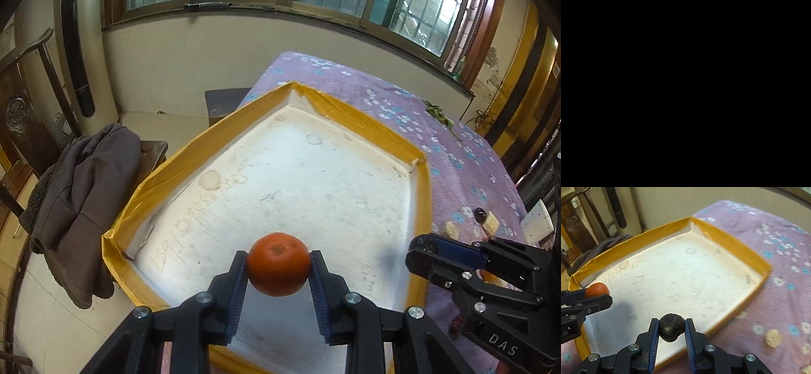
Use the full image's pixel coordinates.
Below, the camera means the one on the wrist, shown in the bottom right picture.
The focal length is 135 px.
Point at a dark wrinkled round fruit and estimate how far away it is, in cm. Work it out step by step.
Position in the image: (671, 327)
Edge pixels: (671, 342), (672, 313)
Apparent size = sqrt((672 - 671)^2 + (342 - 313)^2) = 29 px
True size: about 2.5 cm
Distance = focal length * true size / apparent size = 135 * 2.5 / 29 = 11.6 cm
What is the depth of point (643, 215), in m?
1.77
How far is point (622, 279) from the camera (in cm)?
24.6
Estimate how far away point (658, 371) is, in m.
0.15
